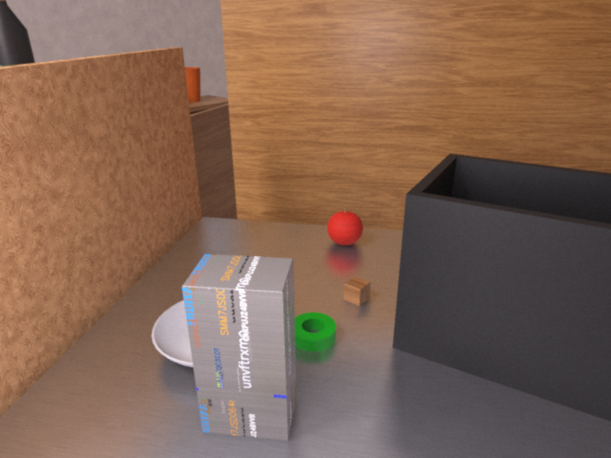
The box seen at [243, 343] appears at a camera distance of 42.8 centimeters.
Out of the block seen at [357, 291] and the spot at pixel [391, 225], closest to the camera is the block seen at [357, 291].
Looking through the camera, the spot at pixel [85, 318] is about 65.7 centimeters away.
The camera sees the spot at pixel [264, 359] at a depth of 43.3 centimeters.
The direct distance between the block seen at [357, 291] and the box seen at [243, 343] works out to 29.7 centimeters.
